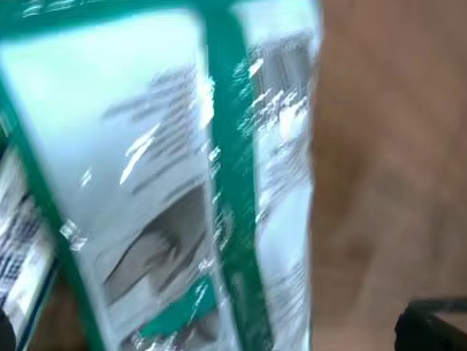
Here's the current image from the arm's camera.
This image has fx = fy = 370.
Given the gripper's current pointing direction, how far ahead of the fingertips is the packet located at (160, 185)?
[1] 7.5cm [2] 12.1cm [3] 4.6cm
[3] 4.6cm
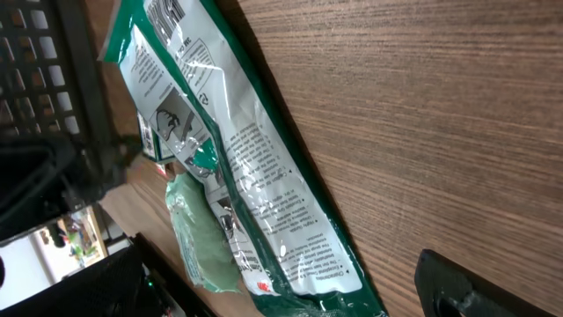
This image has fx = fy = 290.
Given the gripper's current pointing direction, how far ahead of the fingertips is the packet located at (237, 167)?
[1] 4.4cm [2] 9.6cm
[2] 9.6cm
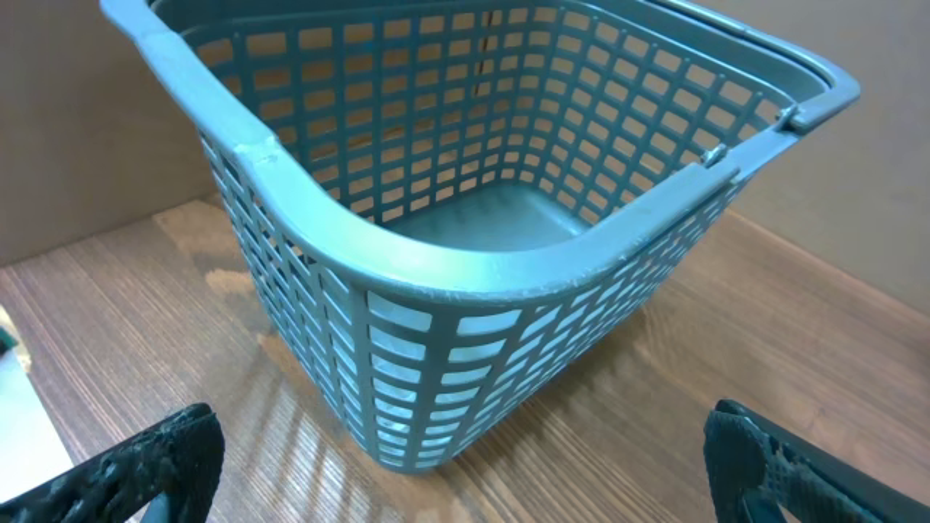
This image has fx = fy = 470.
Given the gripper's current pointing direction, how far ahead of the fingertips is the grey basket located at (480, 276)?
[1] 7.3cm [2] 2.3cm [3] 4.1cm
[3] 4.1cm
